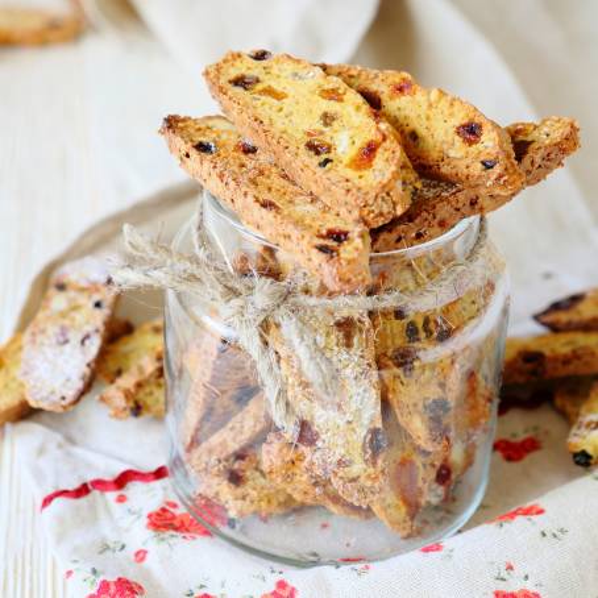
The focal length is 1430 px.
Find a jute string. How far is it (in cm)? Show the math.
Location: (279, 304)
Edge pixels: (116, 283), (474, 286)
Size in pixels = √((474 − 116)² + (286 − 283)²) = 358 px
Physical size ≈ 9.7 cm
Depth = focal length × physical size ÷ size in pixels = 1430 × 9.7 ÷ 358 = 38.7 cm
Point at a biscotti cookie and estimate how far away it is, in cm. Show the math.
Location: (315, 132)
Edge pixels: (223, 58), (407, 206)
Size in pixels = √((407 − 223)² + (206 − 58)²) = 236 px
Physical size ≈ 6.2 cm
Depth = focal length × physical size ÷ size in pixels = 1430 × 6.2 ÷ 236 = 37.6 cm
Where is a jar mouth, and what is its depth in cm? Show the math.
Location: (394, 252)
Edge pixels: (204, 202), (478, 225)
Size in pixels = √((478 − 204)² + (225 − 202)²) = 275 px
Physical size ≈ 7.5 cm
Depth = focal length × physical size ÷ size in pixels = 1430 × 7.5 ÷ 275 = 39.0 cm
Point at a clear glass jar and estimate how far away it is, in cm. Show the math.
Location: (353, 434)
Edge pixels: (171, 473), (503, 344)
Size in pixels = √((503 − 171)² + (473 − 344)²) = 356 px
Physical size ≈ 10.2 cm
Depth = focal length × physical size ÷ size in pixels = 1430 × 10.2 ÷ 356 = 41.0 cm
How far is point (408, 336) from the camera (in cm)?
39.5
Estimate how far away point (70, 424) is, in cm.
47.5
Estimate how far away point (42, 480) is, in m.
0.447
